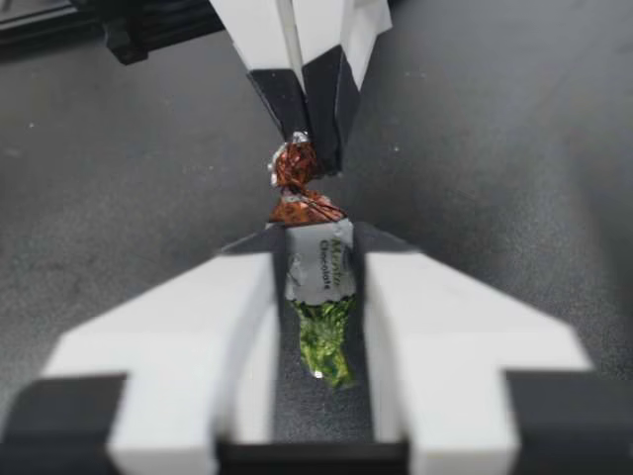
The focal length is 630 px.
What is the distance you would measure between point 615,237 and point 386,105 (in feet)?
0.577

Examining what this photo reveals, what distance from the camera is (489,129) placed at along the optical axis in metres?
0.410

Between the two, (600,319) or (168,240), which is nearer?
(600,319)

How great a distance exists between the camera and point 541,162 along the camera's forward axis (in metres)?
0.386

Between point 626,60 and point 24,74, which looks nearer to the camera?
point 626,60

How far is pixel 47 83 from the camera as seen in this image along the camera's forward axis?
532 millimetres

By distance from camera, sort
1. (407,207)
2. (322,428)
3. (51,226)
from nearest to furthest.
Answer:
(322,428)
(407,207)
(51,226)

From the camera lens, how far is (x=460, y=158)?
0.400 meters

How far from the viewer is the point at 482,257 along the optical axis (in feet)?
1.170

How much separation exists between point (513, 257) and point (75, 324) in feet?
0.863

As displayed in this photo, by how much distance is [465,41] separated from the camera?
0.464 meters

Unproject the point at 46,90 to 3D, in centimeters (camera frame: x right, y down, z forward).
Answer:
(-22.3, -13.1, 52.7)

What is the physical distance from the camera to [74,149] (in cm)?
47.7

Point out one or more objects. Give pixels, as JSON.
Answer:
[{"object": "green twist", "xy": [323, 340]}]

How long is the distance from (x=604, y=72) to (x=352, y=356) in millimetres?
259

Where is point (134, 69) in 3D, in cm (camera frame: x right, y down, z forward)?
(-14.8, -14.6, 52.0)

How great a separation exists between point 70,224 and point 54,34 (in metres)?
0.231

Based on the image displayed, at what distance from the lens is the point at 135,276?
398mm
